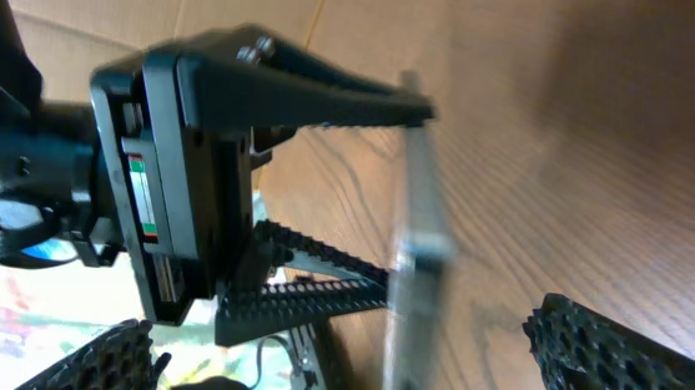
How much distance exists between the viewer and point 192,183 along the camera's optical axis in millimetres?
123

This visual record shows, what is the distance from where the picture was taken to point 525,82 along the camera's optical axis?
284 mm

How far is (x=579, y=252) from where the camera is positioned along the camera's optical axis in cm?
23.0

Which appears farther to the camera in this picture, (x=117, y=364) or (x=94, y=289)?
(x=94, y=289)

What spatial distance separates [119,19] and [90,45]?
64 millimetres

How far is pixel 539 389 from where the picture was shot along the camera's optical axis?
235 millimetres

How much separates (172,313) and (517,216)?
0.22 metres

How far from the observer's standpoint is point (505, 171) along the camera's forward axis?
0.935 feet

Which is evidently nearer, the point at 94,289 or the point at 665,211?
the point at 665,211

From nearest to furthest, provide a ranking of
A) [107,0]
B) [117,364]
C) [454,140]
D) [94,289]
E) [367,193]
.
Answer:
[117,364] → [454,140] → [367,193] → [107,0] → [94,289]

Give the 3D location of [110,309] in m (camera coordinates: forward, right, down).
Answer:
(0.924, -0.561, 0.272)

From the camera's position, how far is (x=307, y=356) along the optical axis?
0.44 m

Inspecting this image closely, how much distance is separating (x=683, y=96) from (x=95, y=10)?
0.72 metres

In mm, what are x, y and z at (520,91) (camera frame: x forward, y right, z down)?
(287, 120, -72)

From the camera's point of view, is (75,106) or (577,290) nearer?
(75,106)

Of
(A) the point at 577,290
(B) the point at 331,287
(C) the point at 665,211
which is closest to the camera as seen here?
(B) the point at 331,287

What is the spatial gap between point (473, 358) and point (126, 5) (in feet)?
2.23

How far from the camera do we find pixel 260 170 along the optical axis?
0.83m

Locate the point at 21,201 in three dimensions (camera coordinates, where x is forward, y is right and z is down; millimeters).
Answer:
(129, -109, 2)

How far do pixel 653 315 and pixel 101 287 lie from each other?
99.7cm

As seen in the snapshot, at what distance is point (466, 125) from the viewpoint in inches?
12.92

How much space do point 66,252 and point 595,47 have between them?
0.29 m

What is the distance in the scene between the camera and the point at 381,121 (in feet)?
0.41
